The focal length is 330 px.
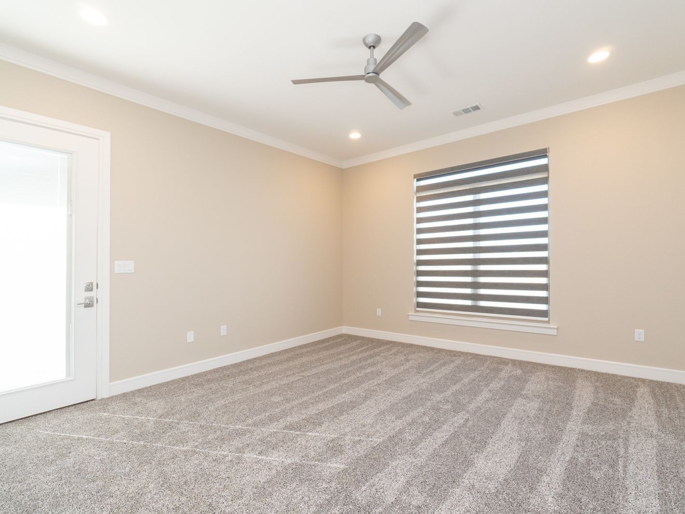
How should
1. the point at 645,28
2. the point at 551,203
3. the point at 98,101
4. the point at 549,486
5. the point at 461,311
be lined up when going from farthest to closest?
the point at 461,311, the point at 551,203, the point at 98,101, the point at 645,28, the point at 549,486

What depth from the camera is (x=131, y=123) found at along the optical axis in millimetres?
3378

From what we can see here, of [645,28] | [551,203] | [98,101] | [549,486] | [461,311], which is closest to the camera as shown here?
[549,486]

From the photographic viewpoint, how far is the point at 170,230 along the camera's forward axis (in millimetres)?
3638

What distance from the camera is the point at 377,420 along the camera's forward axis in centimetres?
254

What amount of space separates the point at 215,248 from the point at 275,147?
1685mm

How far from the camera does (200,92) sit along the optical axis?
3.44 meters

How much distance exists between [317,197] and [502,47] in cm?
327

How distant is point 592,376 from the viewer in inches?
131

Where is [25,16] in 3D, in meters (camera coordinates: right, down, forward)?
(-2.19, -1.67, 2.39)

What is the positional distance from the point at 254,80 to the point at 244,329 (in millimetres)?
2860

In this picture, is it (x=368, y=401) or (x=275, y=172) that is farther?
(x=275, y=172)

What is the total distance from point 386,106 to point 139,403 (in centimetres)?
379

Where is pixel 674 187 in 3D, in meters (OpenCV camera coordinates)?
(3.19, -0.67, 3.07)

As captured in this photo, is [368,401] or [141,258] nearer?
[368,401]

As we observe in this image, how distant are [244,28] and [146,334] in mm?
2936

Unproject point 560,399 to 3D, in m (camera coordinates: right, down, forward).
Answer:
(1.90, 1.24, 2.82)

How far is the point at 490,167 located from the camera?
424cm

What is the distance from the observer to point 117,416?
273 centimetres

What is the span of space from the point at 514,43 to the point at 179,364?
4.39 m

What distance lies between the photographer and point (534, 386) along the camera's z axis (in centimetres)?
312

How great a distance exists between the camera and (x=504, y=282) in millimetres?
4092

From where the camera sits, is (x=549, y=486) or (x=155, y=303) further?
(x=155, y=303)
